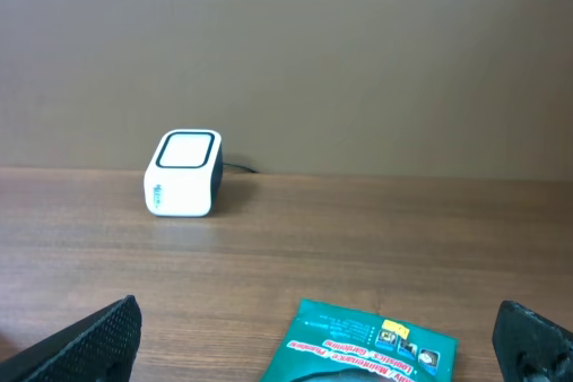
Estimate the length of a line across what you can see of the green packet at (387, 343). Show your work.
Actual span: about 14.1 cm
Edge pixels: (281, 343), (457, 343)
Span in pixels = 457 - 281 = 176 px
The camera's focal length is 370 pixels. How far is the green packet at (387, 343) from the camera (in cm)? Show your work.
Depth = focal length * actual span / span in pixels = 370 * 14.1 / 176 = 29.6 cm
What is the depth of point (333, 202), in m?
0.552
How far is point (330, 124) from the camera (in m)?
0.613
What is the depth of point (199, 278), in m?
0.388
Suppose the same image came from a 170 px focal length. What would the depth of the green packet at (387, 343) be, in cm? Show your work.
Depth = focal length * actual span / span in pixels = 170 * 14.1 / 176 = 13.6 cm
